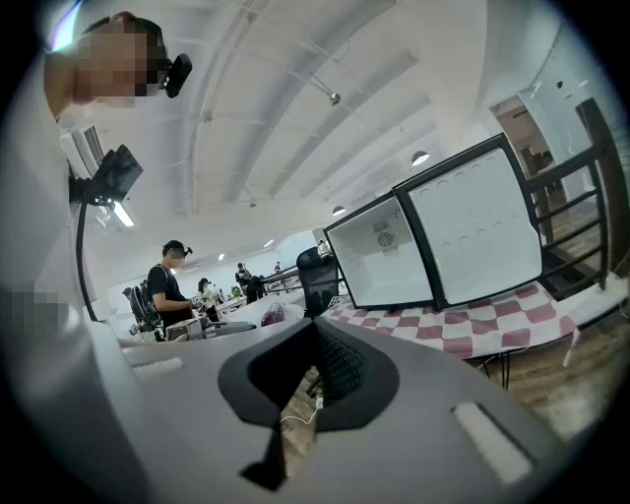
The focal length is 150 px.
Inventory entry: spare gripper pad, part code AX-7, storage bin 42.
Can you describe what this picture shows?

A fisheye view from a gripper shows a large white-ceilinged room with people wearing head-mounted devices and, on a cloth-covered table, an open box-like appliance with a white interior and dark edges.

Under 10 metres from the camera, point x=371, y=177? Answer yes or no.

Yes

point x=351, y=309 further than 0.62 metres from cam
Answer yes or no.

Yes

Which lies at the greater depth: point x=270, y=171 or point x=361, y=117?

Point x=270, y=171, it's more distant.

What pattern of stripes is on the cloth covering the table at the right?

It's checkered, not striped.

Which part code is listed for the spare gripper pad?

AX-7

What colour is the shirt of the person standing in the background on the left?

The shirt is black.

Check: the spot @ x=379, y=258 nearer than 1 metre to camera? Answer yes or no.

Yes

